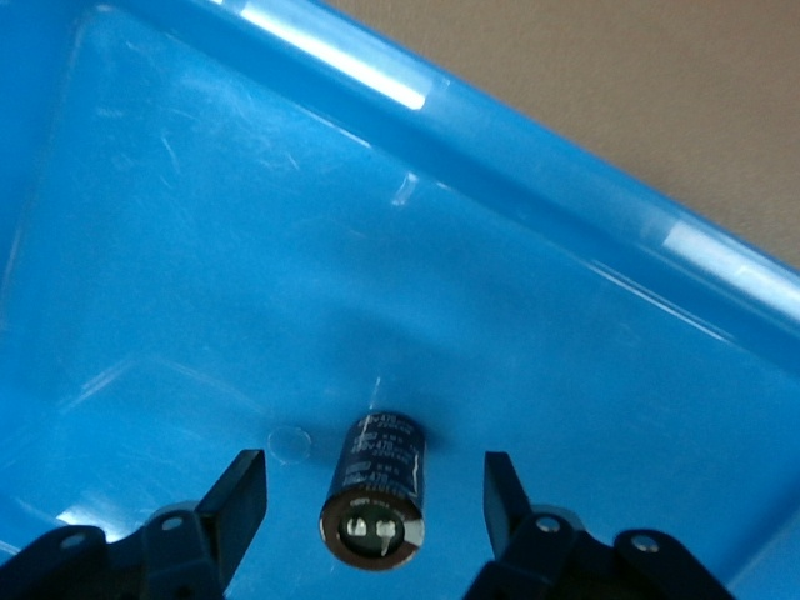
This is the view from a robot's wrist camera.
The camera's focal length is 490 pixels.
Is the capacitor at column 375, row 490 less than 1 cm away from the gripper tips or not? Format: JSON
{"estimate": false}

